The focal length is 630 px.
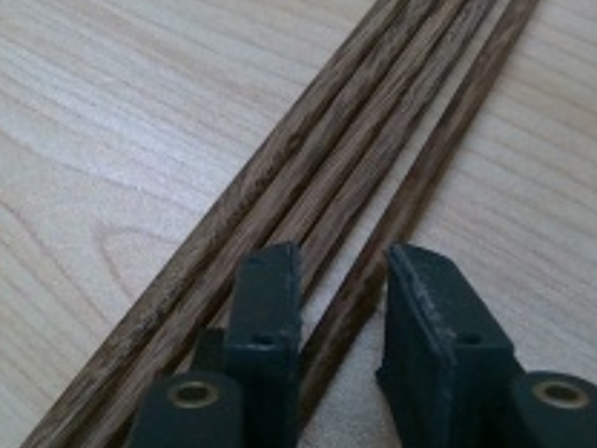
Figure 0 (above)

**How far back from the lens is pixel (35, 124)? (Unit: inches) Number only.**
5.4

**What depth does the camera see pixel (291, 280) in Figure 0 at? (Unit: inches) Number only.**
3.3

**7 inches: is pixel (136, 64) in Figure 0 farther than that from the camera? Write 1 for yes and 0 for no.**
0

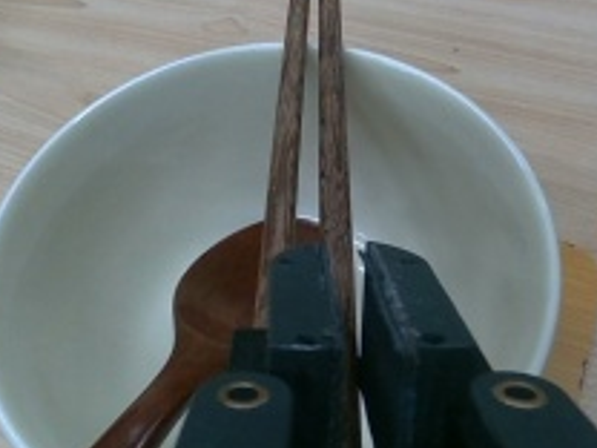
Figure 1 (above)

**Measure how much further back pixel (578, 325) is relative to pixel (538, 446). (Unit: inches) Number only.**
4.8

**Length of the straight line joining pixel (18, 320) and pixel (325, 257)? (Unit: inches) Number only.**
3.0

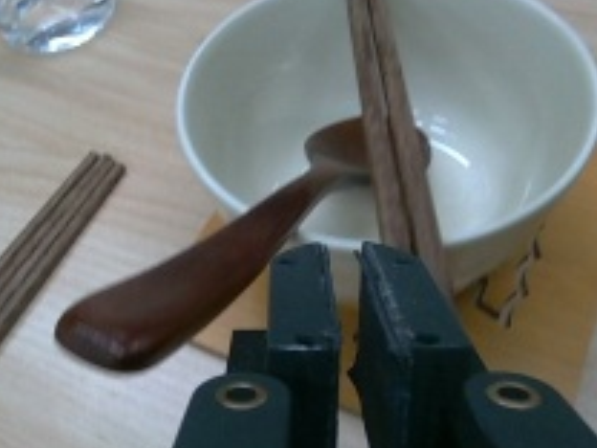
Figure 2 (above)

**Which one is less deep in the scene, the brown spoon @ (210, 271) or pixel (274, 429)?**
pixel (274, 429)

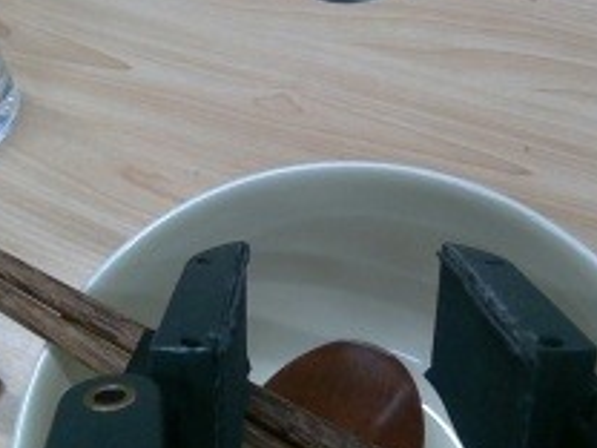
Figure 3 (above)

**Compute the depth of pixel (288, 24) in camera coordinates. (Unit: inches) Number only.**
11.7

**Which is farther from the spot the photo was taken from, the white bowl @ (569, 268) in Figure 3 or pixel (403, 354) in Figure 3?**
pixel (403, 354) in Figure 3

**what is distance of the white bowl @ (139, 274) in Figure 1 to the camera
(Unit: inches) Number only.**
6.8

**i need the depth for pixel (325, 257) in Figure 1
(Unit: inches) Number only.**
3.8

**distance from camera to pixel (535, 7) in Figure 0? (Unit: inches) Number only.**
5.5

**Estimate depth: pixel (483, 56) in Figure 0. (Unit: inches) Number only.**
5.3

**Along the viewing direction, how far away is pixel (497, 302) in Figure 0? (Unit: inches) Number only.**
4.5

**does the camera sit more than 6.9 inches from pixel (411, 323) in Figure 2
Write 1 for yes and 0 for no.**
0

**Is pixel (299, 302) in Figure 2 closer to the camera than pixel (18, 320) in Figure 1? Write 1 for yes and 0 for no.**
1

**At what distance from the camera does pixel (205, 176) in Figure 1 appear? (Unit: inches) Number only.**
7.0

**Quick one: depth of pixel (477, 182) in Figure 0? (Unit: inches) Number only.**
4.9

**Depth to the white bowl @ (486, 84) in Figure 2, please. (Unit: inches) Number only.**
8.6

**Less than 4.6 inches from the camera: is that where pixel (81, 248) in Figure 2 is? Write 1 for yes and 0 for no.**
0

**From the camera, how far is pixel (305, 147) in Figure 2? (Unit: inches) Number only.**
8.1

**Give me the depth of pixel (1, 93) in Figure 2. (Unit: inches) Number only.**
12.3

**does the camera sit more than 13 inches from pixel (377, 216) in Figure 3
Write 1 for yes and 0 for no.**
0

